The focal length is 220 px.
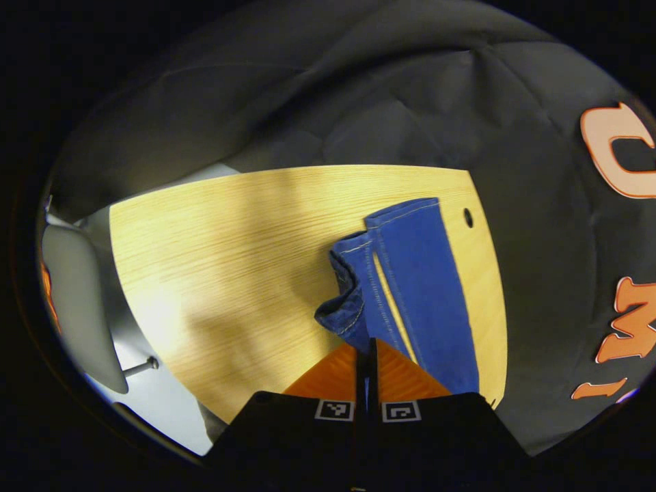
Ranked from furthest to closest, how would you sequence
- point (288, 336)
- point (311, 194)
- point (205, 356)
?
point (311, 194) > point (288, 336) > point (205, 356)

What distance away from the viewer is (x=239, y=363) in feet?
0.564

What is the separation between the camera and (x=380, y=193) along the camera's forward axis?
12.55 inches

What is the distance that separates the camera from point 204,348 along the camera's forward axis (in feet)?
0.526

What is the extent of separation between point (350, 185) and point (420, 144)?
0.480 m

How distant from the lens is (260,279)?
0.680ft

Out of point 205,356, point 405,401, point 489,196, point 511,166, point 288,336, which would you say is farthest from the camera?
point 489,196

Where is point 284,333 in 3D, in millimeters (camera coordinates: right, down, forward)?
(-47, 100, 204)

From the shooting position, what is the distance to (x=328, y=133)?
73.3cm

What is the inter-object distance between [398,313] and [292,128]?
2.697 feet

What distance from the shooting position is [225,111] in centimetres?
43.1

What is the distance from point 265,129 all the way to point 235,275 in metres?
0.732

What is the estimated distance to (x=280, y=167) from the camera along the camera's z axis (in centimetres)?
93.3

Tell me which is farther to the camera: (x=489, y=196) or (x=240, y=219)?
(x=489, y=196)

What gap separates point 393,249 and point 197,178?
95.8cm

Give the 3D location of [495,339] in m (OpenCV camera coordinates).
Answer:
(0.493, 0.325, 0.457)

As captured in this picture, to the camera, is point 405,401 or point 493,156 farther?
point 493,156

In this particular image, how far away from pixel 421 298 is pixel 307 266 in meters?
0.199

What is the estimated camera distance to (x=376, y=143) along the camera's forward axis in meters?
0.689

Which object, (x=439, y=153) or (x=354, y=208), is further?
(x=439, y=153)

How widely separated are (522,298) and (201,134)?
1119mm

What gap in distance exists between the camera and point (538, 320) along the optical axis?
15.59 inches

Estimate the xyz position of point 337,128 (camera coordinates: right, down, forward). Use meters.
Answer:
(0.017, -0.491, 0.702)
